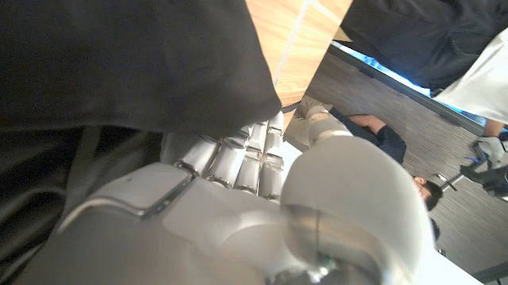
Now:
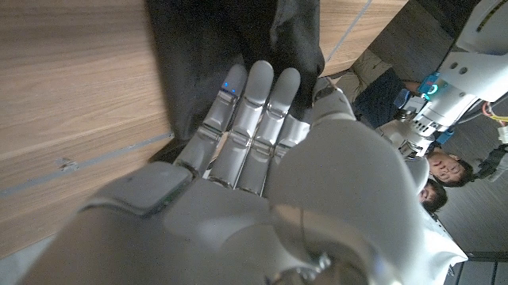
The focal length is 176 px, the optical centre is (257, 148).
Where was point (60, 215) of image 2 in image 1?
out of view
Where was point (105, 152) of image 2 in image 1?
out of view
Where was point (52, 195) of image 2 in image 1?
out of view
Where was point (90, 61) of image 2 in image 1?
out of view
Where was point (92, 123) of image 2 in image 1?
out of view
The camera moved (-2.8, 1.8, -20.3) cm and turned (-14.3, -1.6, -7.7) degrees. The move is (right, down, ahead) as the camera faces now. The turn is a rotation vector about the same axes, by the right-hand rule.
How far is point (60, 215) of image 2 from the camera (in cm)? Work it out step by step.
Same point in image 1: out of view, so can't triangulate
Depth ≈ 38.4 cm
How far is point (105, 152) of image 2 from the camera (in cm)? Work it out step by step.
Same point in image 1: out of view, so can't triangulate
Depth ≈ 30.7 cm
